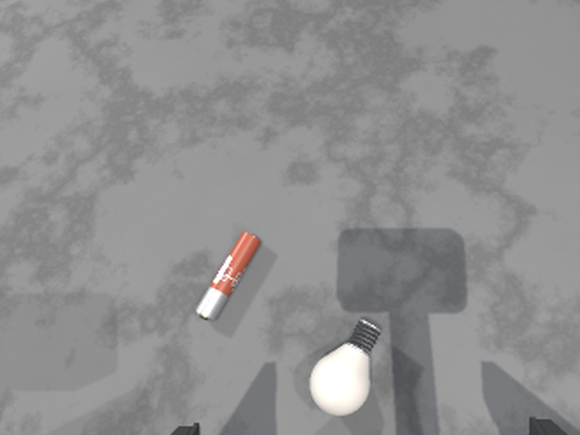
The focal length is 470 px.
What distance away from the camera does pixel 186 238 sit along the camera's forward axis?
0.256 metres

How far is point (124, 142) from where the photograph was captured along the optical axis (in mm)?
292

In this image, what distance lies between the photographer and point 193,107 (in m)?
0.292

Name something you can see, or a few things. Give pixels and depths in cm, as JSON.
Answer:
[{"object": "battery", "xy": [227, 276], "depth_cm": 23.1}, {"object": "bulb", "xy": [345, 372], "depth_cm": 18.6}]

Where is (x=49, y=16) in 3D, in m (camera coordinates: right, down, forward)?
(-0.163, -0.140, 0.354)

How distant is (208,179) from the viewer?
26.8cm

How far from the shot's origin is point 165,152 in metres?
0.282

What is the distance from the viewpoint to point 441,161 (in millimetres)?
239

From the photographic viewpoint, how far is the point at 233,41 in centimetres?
30.7

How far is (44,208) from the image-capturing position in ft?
0.937
